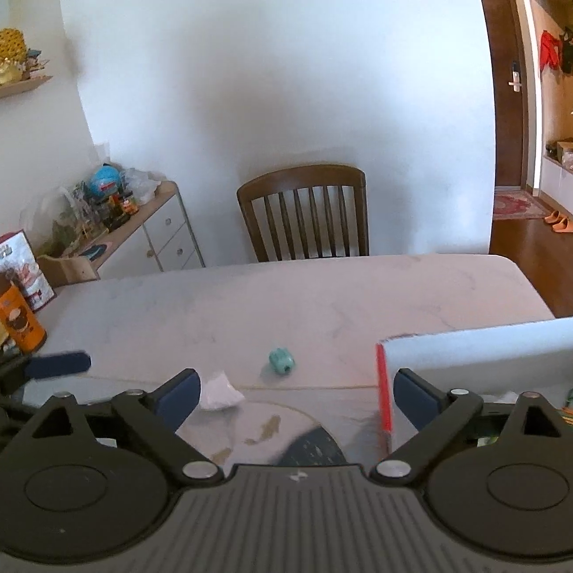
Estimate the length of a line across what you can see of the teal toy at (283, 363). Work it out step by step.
Real size: about 3.5 cm
Opposite edges: (275, 349), (289, 373)
Size in pixels = sqrt((289 - 275)^2 + (373 - 349)^2) = 28 px
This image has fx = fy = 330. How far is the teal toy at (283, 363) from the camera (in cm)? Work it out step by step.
Depth = focal length * real size / size in pixels = 330 * 3.5 / 28 = 41.2 cm
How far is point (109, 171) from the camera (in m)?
1.134
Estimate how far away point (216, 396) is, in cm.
38.4
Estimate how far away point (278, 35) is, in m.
0.870
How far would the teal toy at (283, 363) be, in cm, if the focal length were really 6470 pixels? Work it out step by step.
Depth = focal length * real size / size in pixels = 6470 * 3.5 / 28 = 808.8 cm
